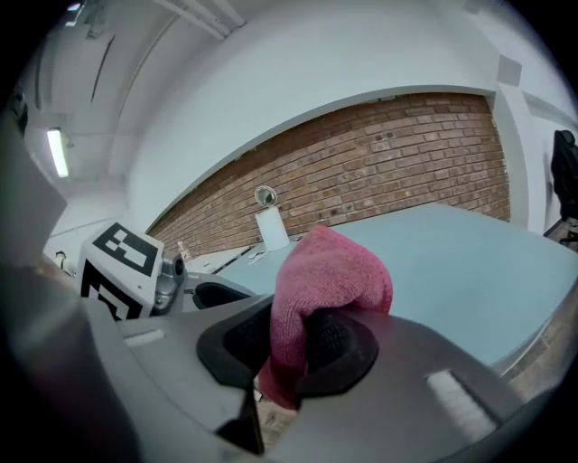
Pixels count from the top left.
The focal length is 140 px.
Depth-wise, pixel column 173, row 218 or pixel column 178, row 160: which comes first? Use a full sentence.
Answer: Of pixel column 173, row 218 and pixel column 178, row 160, the shallower in depth is pixel column 178, row 160.
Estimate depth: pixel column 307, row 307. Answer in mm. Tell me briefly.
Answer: The depth of pixel column 307, row 307 is 76 mm.
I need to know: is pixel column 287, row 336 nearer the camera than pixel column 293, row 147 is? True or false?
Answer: true
